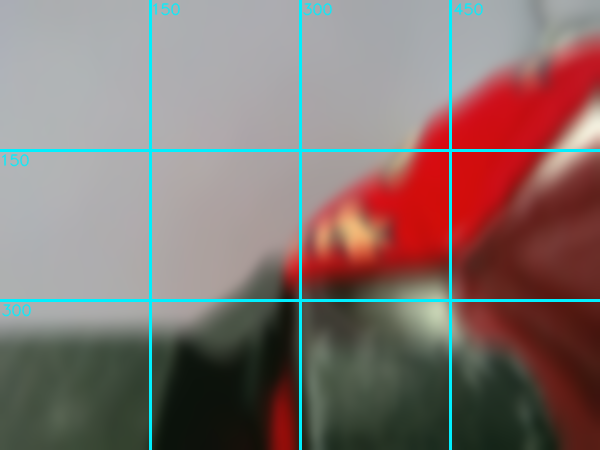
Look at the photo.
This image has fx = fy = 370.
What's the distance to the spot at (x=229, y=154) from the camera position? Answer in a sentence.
The spot at (x=229, y=154) is at a depth of 549 millimeters.

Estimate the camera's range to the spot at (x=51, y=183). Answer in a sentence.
The camera's distance to the spot at (x=51, y=183) comes out to 460 millimeters.

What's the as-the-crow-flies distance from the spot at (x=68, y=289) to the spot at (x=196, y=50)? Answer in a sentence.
The spot at (x=68, y=289) and the spot at (x=196, y=50) sit about 368 millimeters from each other.

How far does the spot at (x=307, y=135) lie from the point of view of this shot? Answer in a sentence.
Looking through the camera, the spot at (x=307, y=135) is about 597 millimeters away.

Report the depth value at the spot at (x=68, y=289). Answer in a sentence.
As far as I can tell, the spot at (x=68, y=289) is 501 millimeters from the camera.

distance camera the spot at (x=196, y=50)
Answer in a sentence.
The spot at (x=196, y=50) is at a depth of 494 millimeters.

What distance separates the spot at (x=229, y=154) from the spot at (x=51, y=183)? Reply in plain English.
Straight-line distance, the spot at (x=229, y=154) to the spot at (x=51, y=183): 231 millimeters.

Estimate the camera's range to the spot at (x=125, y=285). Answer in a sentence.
Measured from the camera, the spot at (x=125, y=285) is 533 millimeters away.

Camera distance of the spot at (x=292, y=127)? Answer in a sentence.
The z-distance from the camera to the spot at (x=292, y=127) is 583 millimeters.

